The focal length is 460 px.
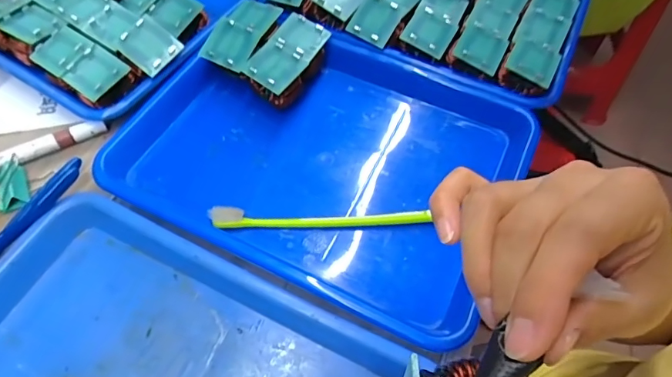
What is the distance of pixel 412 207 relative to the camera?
1.304ft

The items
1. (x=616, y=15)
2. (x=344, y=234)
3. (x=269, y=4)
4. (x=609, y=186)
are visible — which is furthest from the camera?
(x=616, y=15)

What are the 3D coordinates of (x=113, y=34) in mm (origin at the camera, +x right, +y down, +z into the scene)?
(-213, -148, 441)

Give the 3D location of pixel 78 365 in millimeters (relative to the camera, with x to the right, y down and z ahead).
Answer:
(-179, 124, 321)

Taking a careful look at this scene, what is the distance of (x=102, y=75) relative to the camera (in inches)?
16.09

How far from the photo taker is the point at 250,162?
41.7 cm

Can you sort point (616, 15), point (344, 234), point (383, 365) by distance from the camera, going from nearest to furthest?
point (383, 365)
point (344, 234)
point (616, 15)

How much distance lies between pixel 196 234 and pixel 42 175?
0.573 feet

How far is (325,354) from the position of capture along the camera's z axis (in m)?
0.328

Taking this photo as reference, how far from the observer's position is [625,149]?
1.807 meters

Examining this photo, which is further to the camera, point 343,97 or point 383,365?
point 343,97

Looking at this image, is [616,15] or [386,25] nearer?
[386,25]

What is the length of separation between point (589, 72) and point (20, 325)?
4.664 feet

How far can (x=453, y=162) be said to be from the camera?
1.399ft

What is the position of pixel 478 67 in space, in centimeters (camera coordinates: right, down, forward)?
(13.5, -11.5, 43.8)

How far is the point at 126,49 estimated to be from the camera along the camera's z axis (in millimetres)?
426

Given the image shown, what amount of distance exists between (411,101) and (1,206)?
1.236 ft

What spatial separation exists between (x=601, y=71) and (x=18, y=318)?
145.0 cm

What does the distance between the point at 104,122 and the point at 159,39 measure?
0.094m

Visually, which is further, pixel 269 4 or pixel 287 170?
pixel 269 4

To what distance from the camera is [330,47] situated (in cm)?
47.4

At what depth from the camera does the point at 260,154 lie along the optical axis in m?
0.423

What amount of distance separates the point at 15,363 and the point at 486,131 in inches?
16.62
